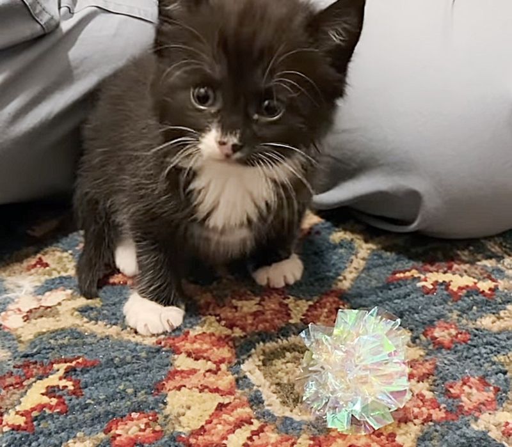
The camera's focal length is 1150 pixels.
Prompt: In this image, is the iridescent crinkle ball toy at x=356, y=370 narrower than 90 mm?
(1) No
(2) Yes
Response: 2

